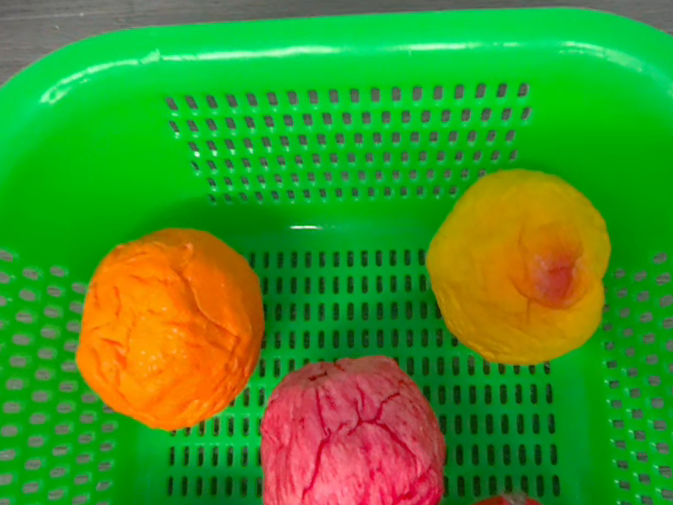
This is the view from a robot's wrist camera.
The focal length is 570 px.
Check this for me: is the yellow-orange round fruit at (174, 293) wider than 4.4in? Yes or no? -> No
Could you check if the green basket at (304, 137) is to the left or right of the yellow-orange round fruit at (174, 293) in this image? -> right
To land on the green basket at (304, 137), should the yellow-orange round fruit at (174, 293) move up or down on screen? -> up
